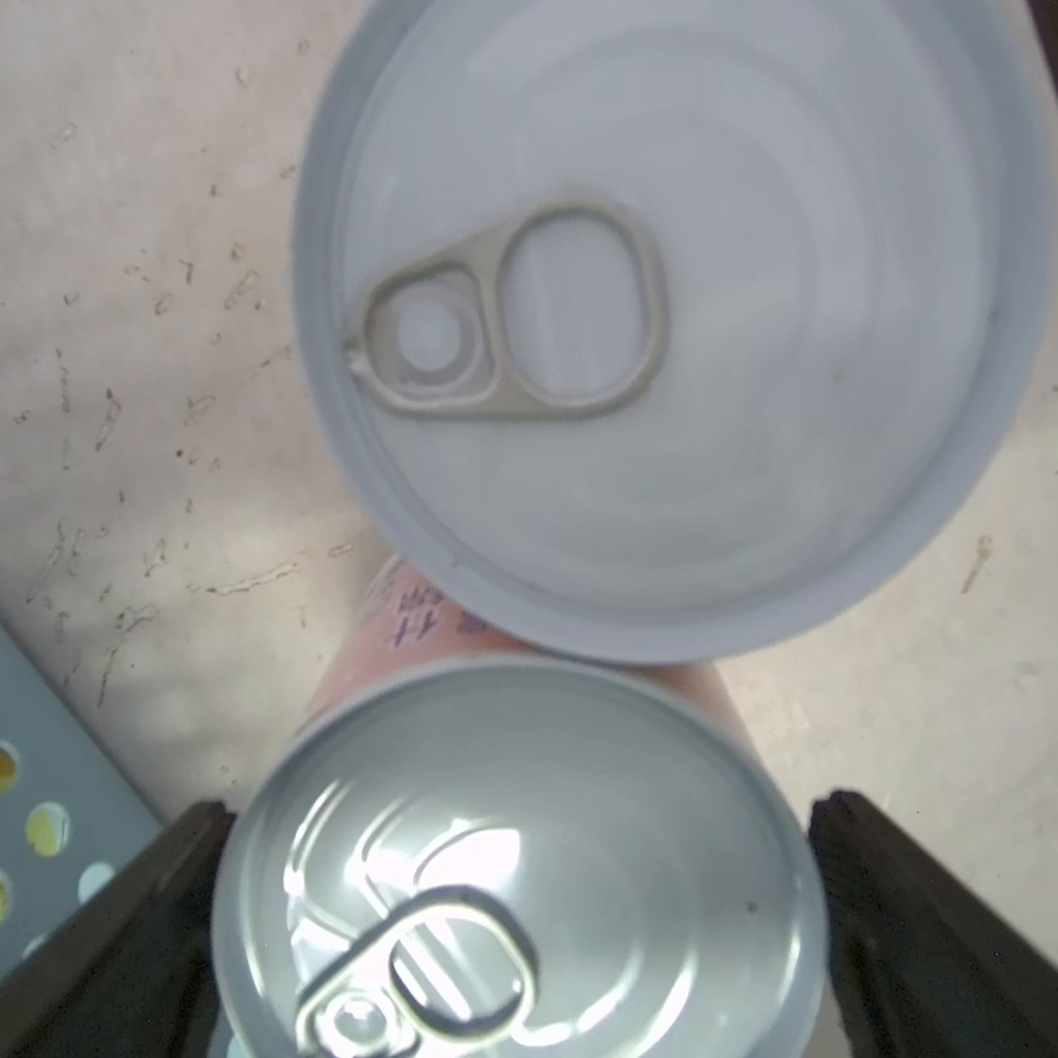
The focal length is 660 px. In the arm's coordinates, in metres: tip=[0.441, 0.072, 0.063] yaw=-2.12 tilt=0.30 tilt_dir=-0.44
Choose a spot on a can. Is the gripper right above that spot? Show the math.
Can: at (521, 868)
Going straight down, the gripper lands at: (523, 832)
Gap right in the picture ≈ 0.000 m
Gap up in the picture ≈ 0.005 m (as if seen from straight overhead; perspective puts the point's pixel below the landing spot)
Picture right, in the arm's axes = (cos(yaw), sin(yaw)) = (cos(-2.12), sin(-2.12)) = (-0.522, -0.853)
Picture up, in the arm's axes = (-sin(yaw), cos(yaw)) = (0.853, -0.522)
Move = gap right · picture right + gap up · picture up = 0.000 · (-0.522, -0.853) + 0.005 · (0.853, -0.522) = (0.004, -0.003) m
Goal = tip + move = (0.441, 0.072) + (0.004, -0.003) = (0.445, 0.069) m
Distance to move = √(0.004² + (-0.003)²) = 0.005 m
Lined up (within 0.02 m)? 0.005 < 0.02, so yes
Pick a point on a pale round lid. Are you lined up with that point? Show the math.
Pale round lid: at (723, 60)
Going straight down, the gripper lands at: (523, 832)
Gap right in the picture ≈ 0.019 m
Gap up in the picture ≈ 0.090 m
Picture right, in the arm's axes = (cos(yaw), sin(yaw)) = (cos(-2.12), sin(-2.12)) = (-0.522, -0.853)
Picture up, in the arm's axes = (-sin(yaw), cos(yaw)) = (0.853, -0.522)
Move = gap right · picture right + gap up · picture up = 0.019 · (-0.522, -0.853) + 0.090 · (0.853, -0.522) = (0.067, -0.063) m
Goal = tip + move = (0.441, 0.072) + (0.067, -0.063) = (0.508, 0.009) m
Distance to move = √(0.067² + (-0.063)²) = 0.092 m
Lined up (within 0.02 m)? 0.092 ≥ 0.02, so no
